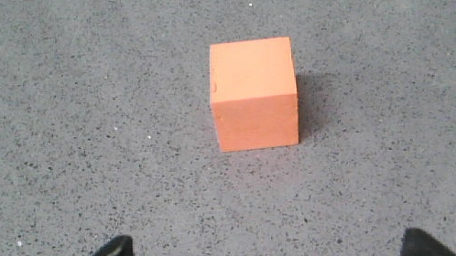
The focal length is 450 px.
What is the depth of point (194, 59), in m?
0.423
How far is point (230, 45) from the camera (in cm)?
34.0
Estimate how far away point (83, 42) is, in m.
0.449
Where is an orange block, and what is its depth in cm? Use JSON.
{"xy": [254, 91], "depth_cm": 30.9}
